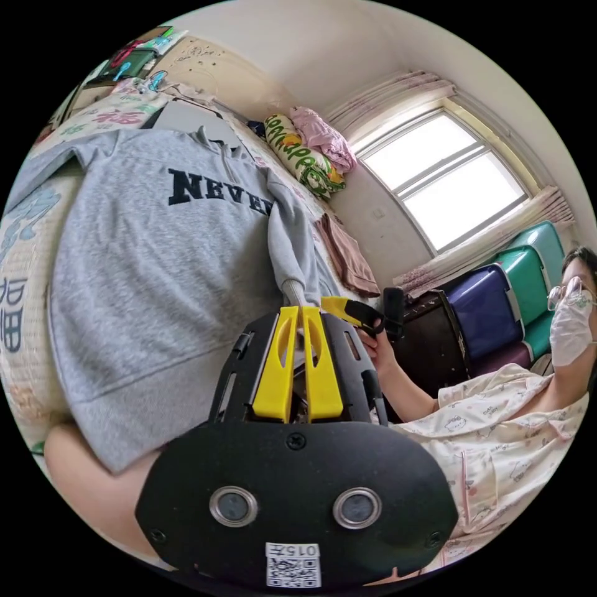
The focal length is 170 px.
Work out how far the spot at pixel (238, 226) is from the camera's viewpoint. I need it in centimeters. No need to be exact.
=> 34 cm.
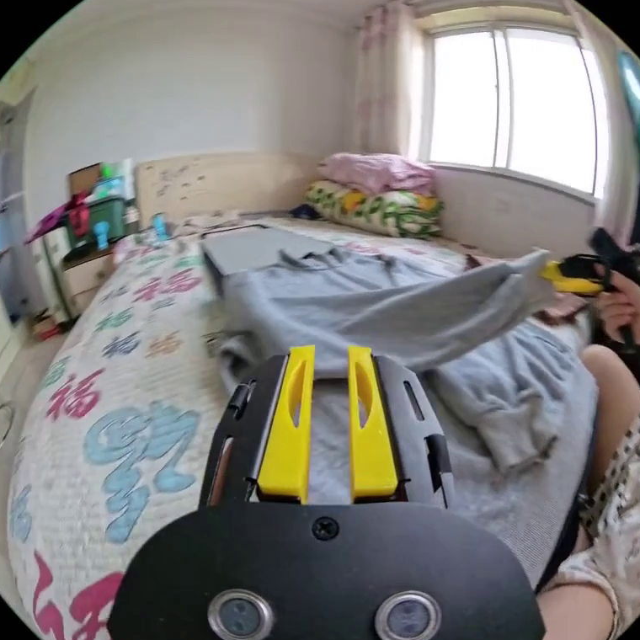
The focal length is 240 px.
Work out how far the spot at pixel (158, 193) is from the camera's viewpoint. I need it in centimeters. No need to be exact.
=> 166 cm.
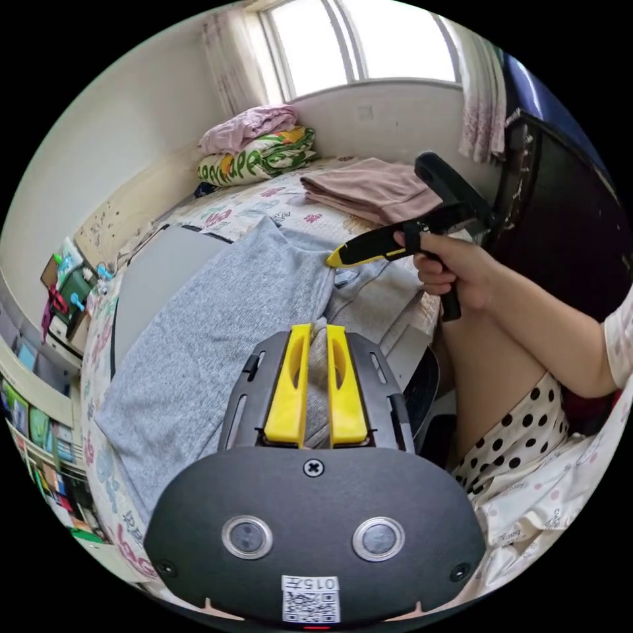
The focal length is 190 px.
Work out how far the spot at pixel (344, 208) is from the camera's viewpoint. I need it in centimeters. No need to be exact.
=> 48 cm.
